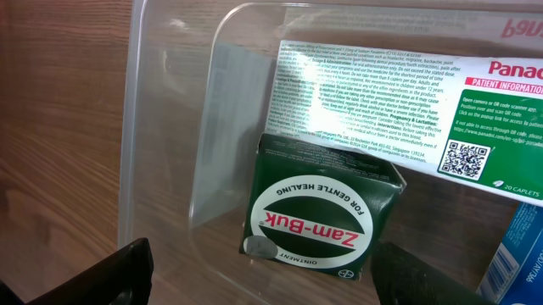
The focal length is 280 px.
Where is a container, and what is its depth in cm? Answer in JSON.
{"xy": [197, 98], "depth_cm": 21.1}
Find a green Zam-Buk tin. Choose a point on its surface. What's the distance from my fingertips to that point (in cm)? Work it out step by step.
Where the fingertips would meet: at (268, 252), depth ≈ 9.5 cm
Green Zam-Buk tin: at (327, 190), depth ≈ 11.7 cm
Forward = object depth - fingertip depth = 11.7 - 9.5 = 2.2 cm
Right of the fingertips ≈ 2.5 cm
Down from the fingertips ≈ -1.8 cm
Total distance = √(forward² + right² + down²) = √(2.2² + 2.5² + (-1.8)²) = 3.8 cm
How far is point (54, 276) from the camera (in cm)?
36.4
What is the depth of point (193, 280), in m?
0.239
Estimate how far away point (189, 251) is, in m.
0.236
